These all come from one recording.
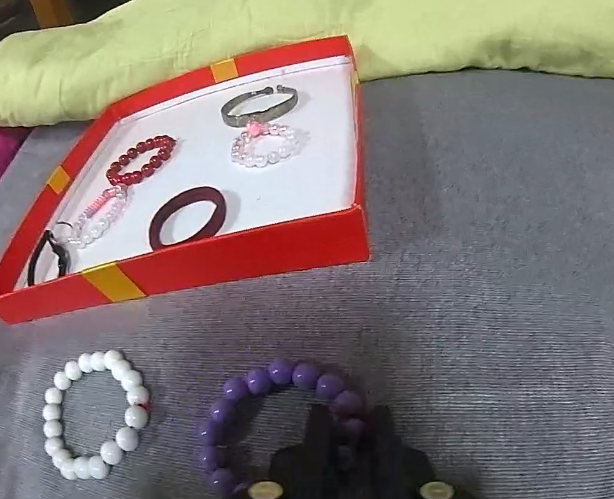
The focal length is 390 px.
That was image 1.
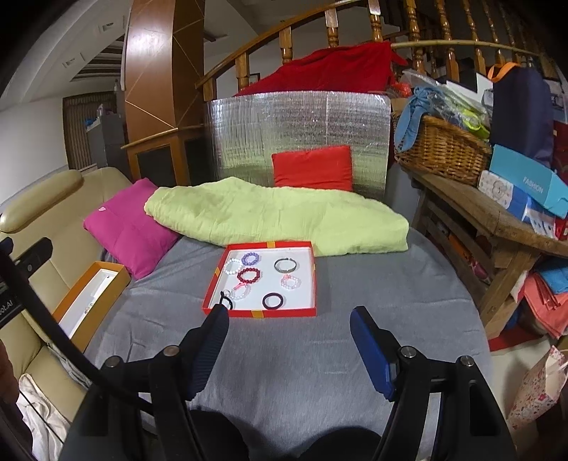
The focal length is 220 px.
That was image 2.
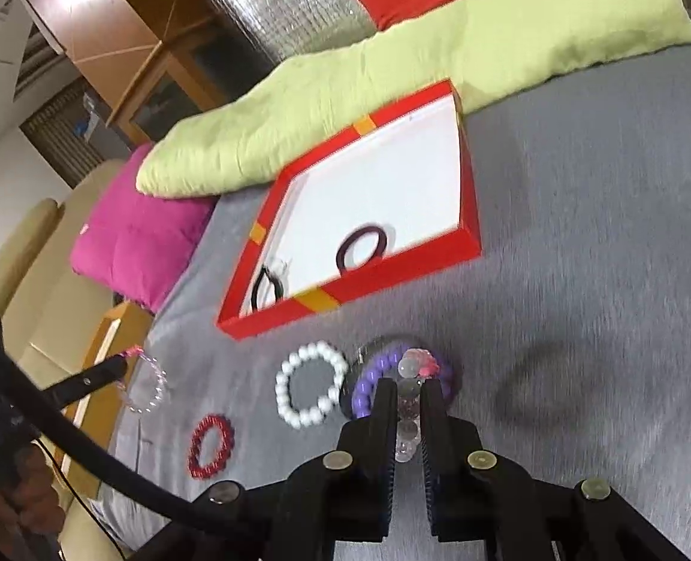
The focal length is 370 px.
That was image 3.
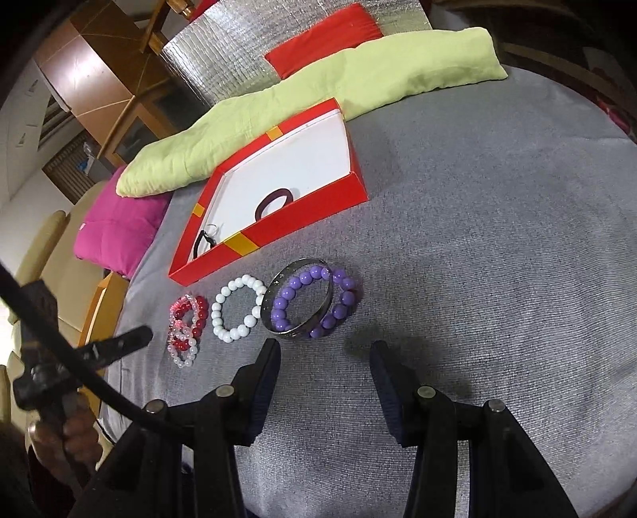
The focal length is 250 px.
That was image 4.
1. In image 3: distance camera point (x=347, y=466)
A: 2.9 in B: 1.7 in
A
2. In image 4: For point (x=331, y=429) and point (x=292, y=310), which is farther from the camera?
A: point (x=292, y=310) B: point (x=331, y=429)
A
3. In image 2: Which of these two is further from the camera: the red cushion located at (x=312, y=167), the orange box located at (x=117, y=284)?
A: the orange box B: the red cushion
B
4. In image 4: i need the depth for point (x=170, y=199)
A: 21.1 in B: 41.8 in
A
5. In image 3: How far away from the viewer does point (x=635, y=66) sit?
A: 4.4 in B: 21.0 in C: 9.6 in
C
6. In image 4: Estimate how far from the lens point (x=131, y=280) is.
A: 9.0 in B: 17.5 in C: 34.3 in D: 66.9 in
B
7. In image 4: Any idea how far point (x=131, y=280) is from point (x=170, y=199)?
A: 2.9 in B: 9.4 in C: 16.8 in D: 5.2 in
B
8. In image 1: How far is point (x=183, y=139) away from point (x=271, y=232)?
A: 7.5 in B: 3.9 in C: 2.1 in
A
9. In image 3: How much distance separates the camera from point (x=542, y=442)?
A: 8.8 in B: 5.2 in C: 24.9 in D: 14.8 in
B
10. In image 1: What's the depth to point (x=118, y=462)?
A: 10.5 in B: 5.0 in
B
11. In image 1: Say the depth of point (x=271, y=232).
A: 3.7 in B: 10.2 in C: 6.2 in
C
